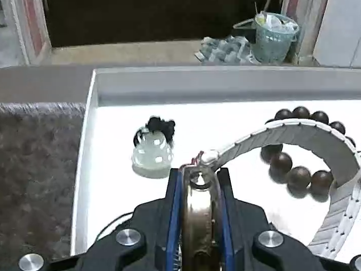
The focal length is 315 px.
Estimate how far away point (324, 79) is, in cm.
32.6
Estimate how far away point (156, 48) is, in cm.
185.4
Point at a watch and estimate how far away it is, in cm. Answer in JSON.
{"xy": [199, 235], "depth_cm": 9.1}
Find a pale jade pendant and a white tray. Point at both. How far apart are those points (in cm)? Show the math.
Pale jade pendant: at (152, 156), depth ≈ 24.1 cm
White tray: at (228, 95), depth ≈ 31.5 cm
Gap across the image ≈ 8.3 cm
Depth gap = 31.5 - 24.1 = 7.4 cm
Total distance = √(gap across the image² + depth gap²) = √(8.3² + 7.4²) = 11.1 cm
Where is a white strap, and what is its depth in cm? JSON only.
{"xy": [304, 136], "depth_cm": 12.5}
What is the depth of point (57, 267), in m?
0.07
